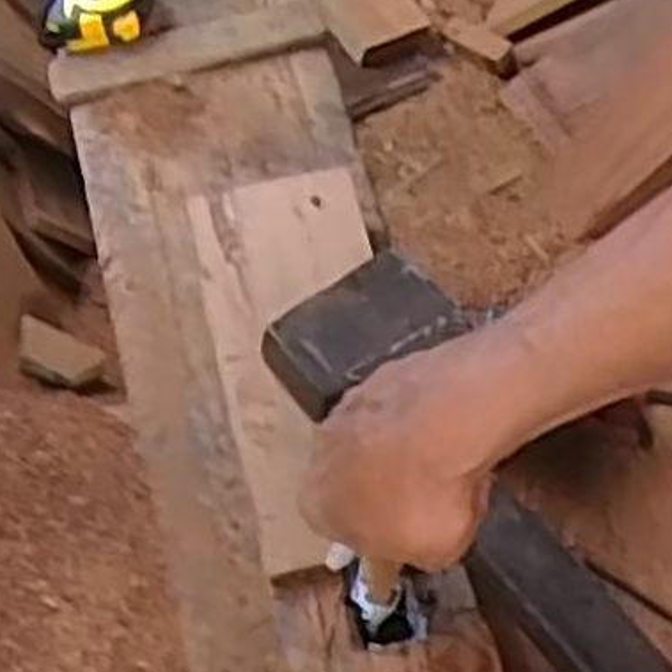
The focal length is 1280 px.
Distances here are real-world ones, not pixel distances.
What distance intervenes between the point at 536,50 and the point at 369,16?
207 mm

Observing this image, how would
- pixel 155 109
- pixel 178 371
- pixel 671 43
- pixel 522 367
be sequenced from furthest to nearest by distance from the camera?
pixel 671 43 → pixel 155 109 → pixel 178 371 → pixel 522 367

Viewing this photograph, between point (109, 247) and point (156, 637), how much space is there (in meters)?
0.292

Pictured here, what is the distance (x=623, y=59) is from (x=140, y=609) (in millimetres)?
842

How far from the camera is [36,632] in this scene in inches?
36.65

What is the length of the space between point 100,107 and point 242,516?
30.2 cm

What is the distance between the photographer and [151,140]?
0.843 m

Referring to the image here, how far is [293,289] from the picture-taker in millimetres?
742

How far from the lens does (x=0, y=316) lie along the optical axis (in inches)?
45.20

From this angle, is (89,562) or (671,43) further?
(671,43)

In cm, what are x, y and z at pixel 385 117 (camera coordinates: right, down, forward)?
(5.6, -24.8, 146.6)

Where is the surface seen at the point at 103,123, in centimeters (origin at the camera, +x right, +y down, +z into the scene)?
(-15.4, -14.1, 84.4)

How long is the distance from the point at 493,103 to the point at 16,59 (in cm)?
54.8

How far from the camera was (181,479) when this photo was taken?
744 mm

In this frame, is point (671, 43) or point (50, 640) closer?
point (50, 640)

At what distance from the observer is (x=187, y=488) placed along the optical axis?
0.743m

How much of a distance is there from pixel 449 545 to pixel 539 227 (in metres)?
0.903

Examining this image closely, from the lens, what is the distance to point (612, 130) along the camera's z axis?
4.548 feet

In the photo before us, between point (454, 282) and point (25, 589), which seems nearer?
point (25, 589)

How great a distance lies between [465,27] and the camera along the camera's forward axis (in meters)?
1.548

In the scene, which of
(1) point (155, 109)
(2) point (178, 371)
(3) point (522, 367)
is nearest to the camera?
(3) point (522, 367)

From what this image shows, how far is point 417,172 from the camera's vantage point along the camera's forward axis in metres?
1.428

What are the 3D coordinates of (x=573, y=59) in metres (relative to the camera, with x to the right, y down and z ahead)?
(0.272, -0.317, 1.486)
